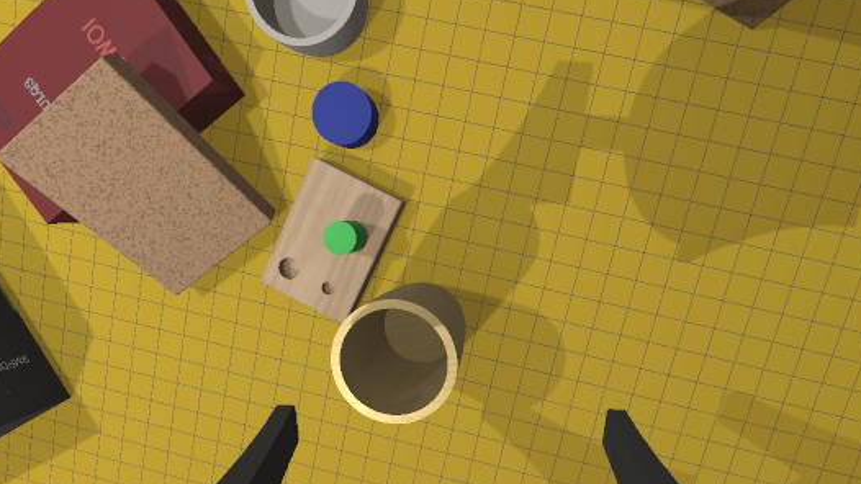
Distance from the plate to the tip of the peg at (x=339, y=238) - 0.02 m
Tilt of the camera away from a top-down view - 9 deg
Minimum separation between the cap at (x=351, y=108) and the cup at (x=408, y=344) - 0.07 m
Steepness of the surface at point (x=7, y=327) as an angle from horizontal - 90 deg
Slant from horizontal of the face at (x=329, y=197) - 0 deg
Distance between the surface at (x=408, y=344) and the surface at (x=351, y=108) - 0.11 m
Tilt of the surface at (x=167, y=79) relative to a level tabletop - 0 deg
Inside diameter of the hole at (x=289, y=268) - 0.01 m
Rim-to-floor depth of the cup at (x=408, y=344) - 0.06 m
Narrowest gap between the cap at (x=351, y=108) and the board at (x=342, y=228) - 0.01 m
